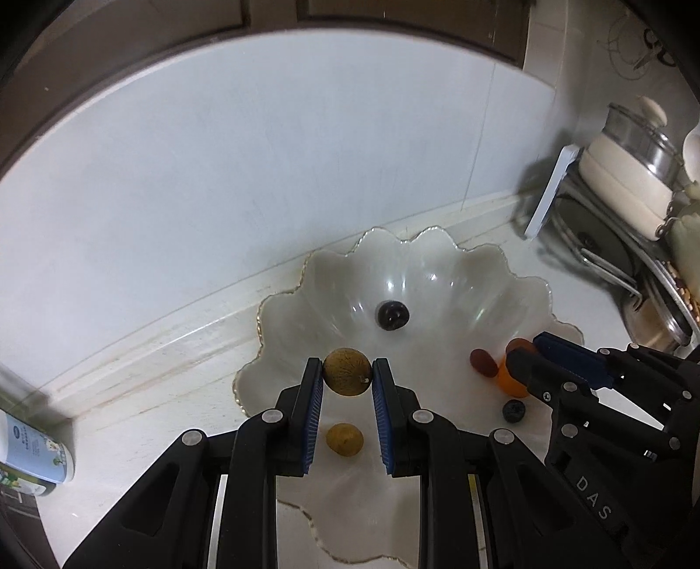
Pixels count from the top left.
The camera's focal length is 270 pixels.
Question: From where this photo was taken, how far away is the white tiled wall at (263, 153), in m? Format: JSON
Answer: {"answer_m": 0.155}

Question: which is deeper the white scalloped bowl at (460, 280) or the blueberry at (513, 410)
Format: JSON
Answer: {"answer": "white scalloped bowl"}

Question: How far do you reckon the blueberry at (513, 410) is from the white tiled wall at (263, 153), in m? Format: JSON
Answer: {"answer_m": 0.285}

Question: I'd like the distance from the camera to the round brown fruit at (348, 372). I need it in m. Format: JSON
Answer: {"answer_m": 0.117}

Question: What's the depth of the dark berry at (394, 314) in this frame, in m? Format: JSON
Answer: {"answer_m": 0.243}

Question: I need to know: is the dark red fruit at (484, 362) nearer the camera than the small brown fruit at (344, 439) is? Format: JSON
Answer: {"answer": false}

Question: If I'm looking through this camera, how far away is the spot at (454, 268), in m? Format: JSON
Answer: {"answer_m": 0.256}

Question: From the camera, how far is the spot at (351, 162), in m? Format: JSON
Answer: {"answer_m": 0.196}

